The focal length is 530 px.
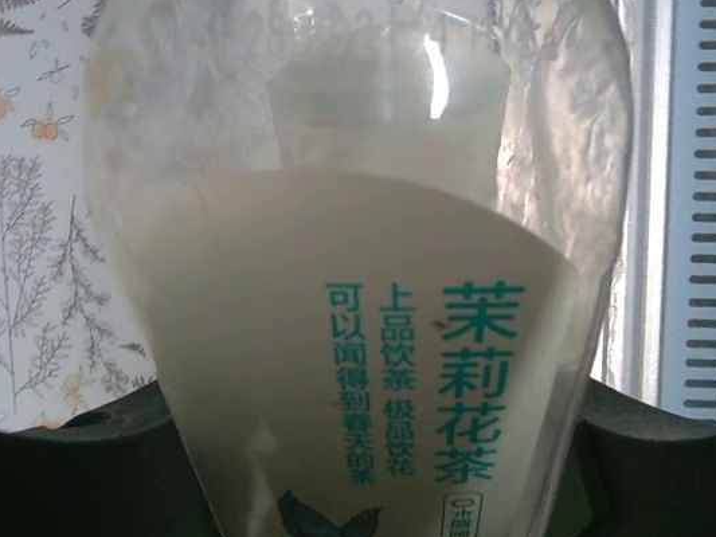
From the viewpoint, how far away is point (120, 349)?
0.317 m

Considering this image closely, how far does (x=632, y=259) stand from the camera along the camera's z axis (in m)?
0.275

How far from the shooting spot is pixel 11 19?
31.0 centimetres

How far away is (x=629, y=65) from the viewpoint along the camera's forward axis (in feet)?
0.877

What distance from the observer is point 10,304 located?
0.324m

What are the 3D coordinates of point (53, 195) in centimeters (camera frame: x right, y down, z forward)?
(-18.1, -4.4, 31.5)

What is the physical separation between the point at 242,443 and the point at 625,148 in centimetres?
26.3

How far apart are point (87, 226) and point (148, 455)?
0.926 ft

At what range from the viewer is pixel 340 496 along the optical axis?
90 millimetres

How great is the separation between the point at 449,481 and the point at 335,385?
0.027 metres

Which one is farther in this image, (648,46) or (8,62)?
(8,62)

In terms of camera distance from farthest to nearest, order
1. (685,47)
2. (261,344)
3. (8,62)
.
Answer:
(8,62)
(685,47)
(261,344)

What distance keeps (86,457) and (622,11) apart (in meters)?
0.309

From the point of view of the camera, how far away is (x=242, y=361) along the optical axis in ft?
0.259

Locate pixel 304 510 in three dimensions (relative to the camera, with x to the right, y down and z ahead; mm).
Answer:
(-9, 42, 92)

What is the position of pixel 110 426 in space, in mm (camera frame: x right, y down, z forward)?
(-35, 22, 76)

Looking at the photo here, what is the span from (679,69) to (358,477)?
0.280 metres

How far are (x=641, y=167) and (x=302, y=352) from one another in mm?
258

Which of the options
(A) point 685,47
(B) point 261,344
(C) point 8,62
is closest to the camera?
(B) point 261,344

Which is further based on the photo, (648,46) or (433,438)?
(648,46)

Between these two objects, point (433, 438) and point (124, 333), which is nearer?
point (433, 438)

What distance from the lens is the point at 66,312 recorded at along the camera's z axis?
12.59 inches

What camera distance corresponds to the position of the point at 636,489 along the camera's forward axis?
6.6cm
